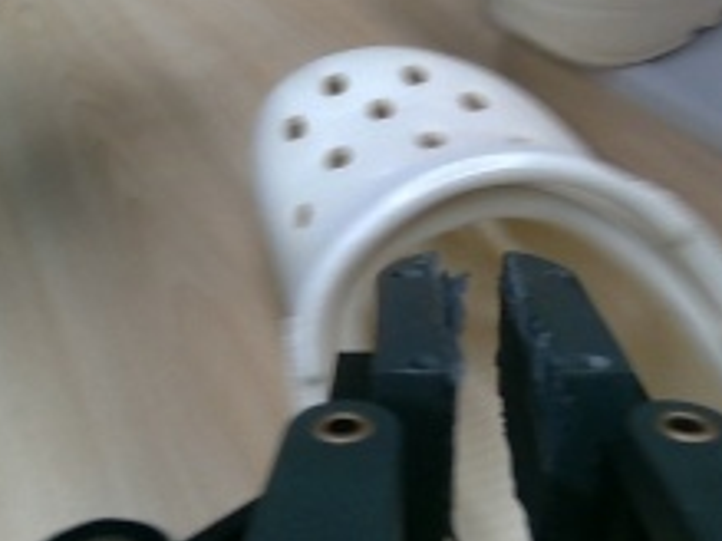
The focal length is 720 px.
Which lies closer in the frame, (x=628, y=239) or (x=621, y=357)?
(x=621, y=357)

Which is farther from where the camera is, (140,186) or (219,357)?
(140,186)

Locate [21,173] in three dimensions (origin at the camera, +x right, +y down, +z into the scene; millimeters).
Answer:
(-160, -46, 352)

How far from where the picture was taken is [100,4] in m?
0.422

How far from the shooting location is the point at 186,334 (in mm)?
264

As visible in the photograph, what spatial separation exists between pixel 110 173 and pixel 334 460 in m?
0.293

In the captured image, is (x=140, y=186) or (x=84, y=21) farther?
(x=84, y=21)

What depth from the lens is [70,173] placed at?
0.340 m

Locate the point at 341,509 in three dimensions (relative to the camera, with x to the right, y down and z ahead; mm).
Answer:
(-2, 20, 60)

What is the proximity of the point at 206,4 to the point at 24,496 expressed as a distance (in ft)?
0.863

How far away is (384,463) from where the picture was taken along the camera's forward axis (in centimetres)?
6.6

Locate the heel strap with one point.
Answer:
(575,202)

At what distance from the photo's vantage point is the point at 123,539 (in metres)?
0.061

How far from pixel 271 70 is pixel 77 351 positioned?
15.3cm

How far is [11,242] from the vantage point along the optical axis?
0.324 metres

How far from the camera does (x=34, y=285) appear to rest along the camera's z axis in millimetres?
304

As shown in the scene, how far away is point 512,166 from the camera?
0.139 m

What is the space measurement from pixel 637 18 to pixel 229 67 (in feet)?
0.634
